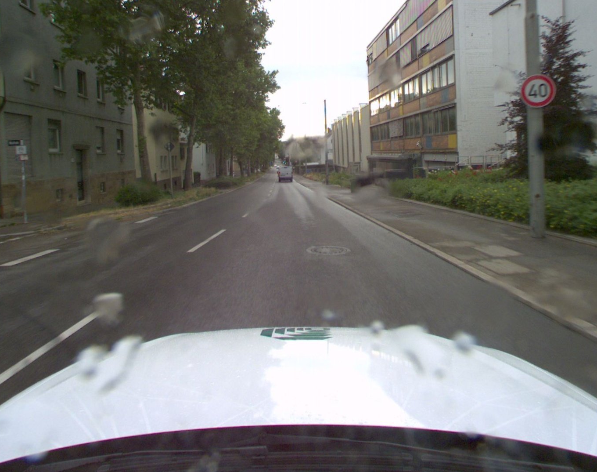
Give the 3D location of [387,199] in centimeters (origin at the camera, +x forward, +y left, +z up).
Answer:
(1892, -393, 166)

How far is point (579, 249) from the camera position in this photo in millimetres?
7016

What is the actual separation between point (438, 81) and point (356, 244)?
26617 mm

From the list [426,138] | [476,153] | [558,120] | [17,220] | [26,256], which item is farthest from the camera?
[426,138]

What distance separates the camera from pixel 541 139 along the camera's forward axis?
13137 mm

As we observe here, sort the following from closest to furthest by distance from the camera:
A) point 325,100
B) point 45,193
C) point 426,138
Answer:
point 45,193 < point 426,138 < point 325,100

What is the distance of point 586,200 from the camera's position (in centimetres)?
817

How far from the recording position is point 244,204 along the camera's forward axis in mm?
19268

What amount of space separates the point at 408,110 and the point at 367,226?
3094 centimetres

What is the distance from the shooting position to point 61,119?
20575mm

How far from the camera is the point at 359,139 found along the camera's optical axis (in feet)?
208

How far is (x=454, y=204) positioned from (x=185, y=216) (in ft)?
30.1

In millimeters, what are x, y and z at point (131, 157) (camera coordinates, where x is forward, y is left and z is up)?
(30540, 12289, 5745)

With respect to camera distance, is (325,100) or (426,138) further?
(325,100)

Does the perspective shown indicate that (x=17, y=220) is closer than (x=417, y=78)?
Yes

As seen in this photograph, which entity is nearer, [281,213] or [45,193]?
[281,213]

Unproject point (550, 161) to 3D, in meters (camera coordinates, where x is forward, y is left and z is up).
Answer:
(13.05, -7.75, 2.30)

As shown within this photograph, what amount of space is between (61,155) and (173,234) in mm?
13724

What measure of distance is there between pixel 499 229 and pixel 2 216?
17.3 meters

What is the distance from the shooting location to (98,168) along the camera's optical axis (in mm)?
25114

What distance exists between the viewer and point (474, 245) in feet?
25.0

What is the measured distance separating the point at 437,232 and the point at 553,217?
7.19 ft

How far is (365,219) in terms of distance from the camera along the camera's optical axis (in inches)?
498
